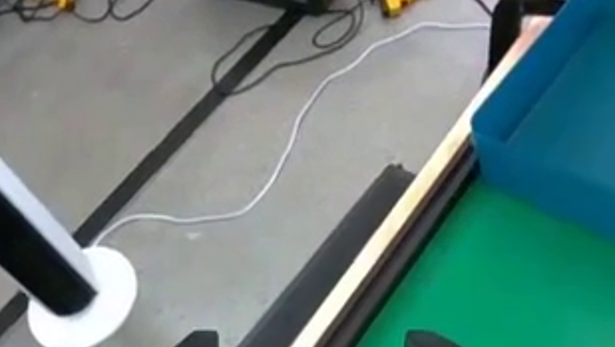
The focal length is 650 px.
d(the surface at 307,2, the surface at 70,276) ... 3.7 feet
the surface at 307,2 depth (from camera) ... 6.9 feet
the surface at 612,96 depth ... 1.9 feet
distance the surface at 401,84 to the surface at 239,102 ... 1.5 feet
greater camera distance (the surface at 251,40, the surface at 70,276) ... The surface at 251,40
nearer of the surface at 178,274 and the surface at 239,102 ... The surface at 178,274
